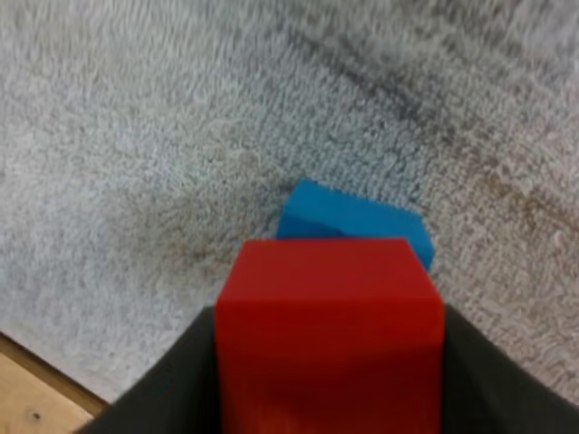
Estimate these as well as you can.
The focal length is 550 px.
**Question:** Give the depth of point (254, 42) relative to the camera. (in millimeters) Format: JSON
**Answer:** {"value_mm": 171}

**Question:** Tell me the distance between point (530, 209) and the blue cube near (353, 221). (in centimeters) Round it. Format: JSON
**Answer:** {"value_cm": 6}

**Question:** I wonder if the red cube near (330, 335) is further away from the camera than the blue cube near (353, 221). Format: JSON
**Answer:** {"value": false}

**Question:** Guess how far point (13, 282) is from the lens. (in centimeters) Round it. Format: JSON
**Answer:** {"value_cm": 21}

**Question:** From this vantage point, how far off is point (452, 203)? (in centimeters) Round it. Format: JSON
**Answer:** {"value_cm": 18}

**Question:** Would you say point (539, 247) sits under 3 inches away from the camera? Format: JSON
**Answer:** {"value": false}

